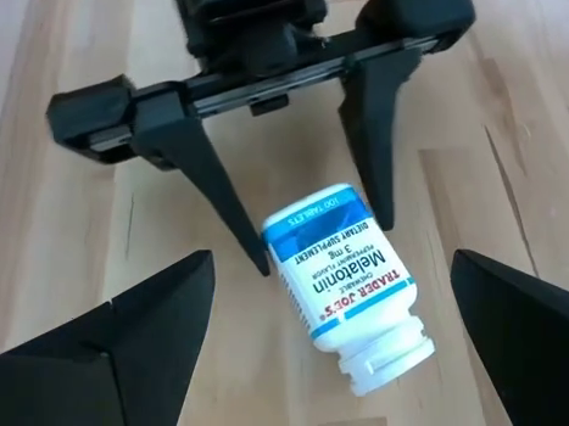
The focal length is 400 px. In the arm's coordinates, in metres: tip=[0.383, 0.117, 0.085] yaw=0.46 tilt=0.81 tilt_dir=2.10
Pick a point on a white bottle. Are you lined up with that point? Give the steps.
White bottle: pixel (349, 281)
Where the gripper would land if it went straight down: (339, 314)
Gap right in the image ≈ 0.004 m
Gap up in the image ≈ 0.013 m
Image right, in the arm's axes = (cos(yaw), sin(yaw)) = (cos(0.46), sin(0.46)) = (0.896, 0.444)
Image up, in the arm's axes = (-sin(yaw), cos(yaw)) = (-0.444, 0.896)
Move = gap right · image right + gap up · image up = 0.004 · (0.896, 0.444) + 0.013 · (-0.444, 0.896) = (-0.002, 0.013) m
Target = tip + move = (0.383, 0.117) + (-0.002, 0.013) = (0.381, 0.130) m
Distance to move = √((-0.002)² + 0.013²) = 0.013 m
Lined up (within 0.02 m)? 0.013 < 0.02, so yes
